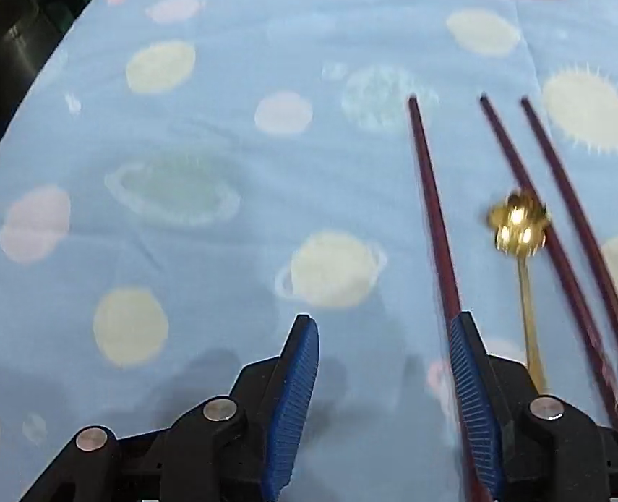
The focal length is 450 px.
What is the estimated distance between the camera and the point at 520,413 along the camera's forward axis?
7.5 centimetres

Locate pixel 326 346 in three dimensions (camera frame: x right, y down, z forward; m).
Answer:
(0.006, 0.036, 0.167)

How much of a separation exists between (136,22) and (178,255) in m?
0.185

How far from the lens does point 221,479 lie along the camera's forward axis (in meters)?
0.069

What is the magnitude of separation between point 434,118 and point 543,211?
0.241ft

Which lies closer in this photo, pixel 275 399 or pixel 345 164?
pixel 275 399

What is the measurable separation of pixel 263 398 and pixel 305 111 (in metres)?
0.162

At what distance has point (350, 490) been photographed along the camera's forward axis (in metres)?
0.143

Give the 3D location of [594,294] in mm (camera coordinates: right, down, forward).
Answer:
(123, 22, 165)

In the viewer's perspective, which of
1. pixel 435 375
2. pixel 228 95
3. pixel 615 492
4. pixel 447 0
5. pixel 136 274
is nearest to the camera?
pixel 615 492

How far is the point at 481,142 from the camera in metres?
0.202

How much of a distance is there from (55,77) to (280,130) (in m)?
0.169

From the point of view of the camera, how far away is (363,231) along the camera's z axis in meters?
0.186

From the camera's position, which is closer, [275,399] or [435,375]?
[275,399]

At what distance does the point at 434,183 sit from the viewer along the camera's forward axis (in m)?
0.193

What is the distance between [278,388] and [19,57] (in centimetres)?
51.9

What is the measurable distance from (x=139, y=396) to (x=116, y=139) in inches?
5.15

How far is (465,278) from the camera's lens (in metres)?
0.174

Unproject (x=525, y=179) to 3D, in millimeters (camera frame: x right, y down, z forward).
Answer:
(101, -33, 189)

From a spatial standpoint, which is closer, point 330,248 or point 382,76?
point 330,248

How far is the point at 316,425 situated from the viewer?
0.507 ft

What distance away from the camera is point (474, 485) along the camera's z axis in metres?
0.139

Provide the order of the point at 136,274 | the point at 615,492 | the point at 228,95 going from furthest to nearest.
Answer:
the point at 228,95 → the point at 136,274 → the point at 615,492
